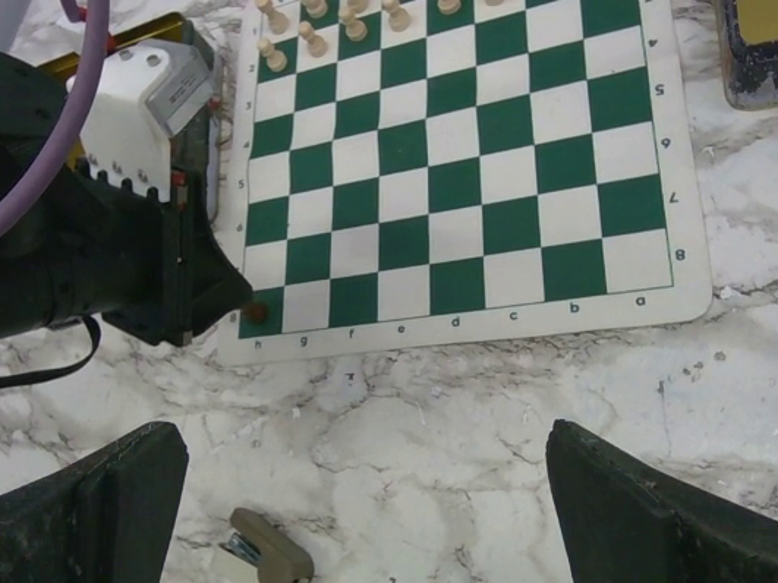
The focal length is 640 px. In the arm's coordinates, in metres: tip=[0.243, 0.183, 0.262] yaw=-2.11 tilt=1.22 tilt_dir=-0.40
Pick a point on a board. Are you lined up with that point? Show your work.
Board: at (460, 198)
Where the gripper would land, going straight down: (534, 512)
Offset right in the picture ≈ -0.030 m
Offset up in the picture ≈ 0.208 m
Picture right, in the arm's axes = (cos(yaw), sin(yaw)) = (cos(-2.11), sin(-2.11)) = (-0.513, -0.858)
Picture up, in the arm's axes = (-sin(yaw), cos(yaw)) = (0.858, -0.513)
Move = offset right × picture right + offset up × picture up = -0.030 × (-0.513, -0.858) + 0.208 × (0.858, -0.513) = (0.194, -0.081) m
Target = tip + move = (0.243, 0.183) + (0.194, -0.081) = (0.437, 0.102) m
Distance to move = √(0.194² + (-0.081)²) = 0.210 m
Lined up (within 0.02 m)? 0.210 ≥ 0.02, so no
